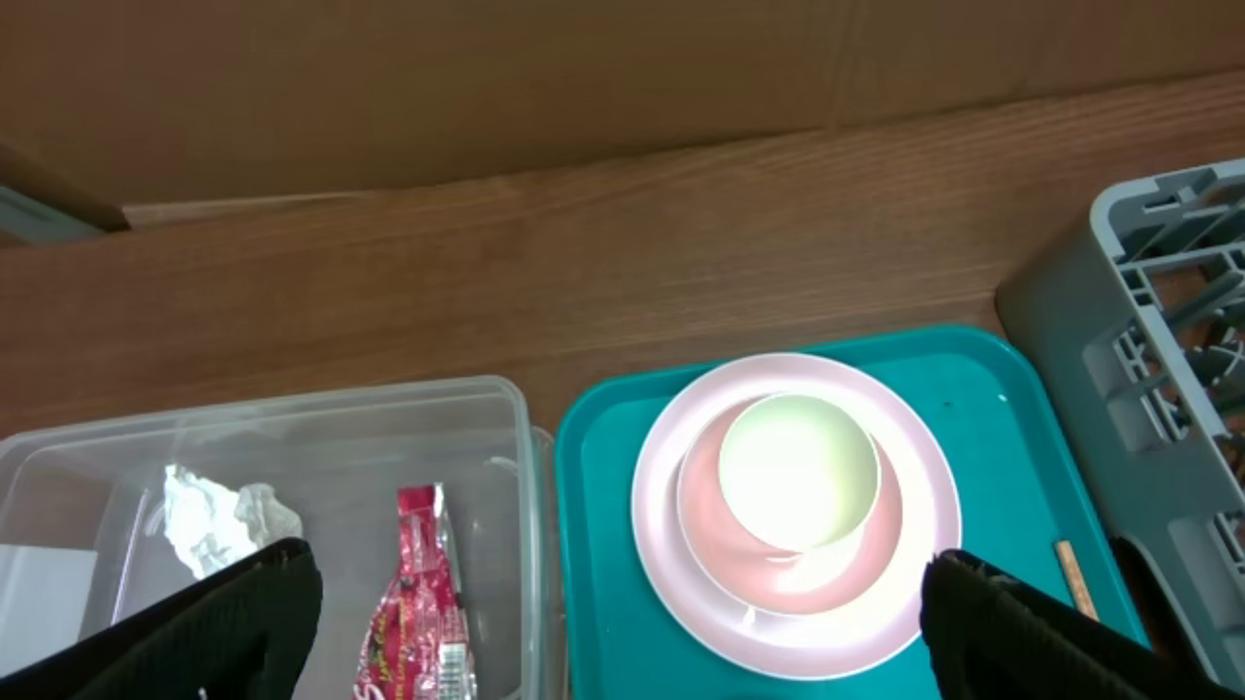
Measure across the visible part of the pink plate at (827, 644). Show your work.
Physical span ≈ 18.2 cm
Opposite edges: (725, 658), (858, 373)
Apparent span = √((858 - 725)² + (658 - 373)²) = 315 px
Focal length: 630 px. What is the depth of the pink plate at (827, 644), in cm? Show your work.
Depth = focal length × physical span / apparent span = 630 × 18.2 / 315 = 36.4 cm
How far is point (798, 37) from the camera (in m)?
0.41
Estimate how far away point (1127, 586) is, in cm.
34.8
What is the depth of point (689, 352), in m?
0.44
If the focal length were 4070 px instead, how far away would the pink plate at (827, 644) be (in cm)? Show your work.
Depth = focal length × physical span / apparent span = 4070 × 18.2 / 315 = 235.2 cm
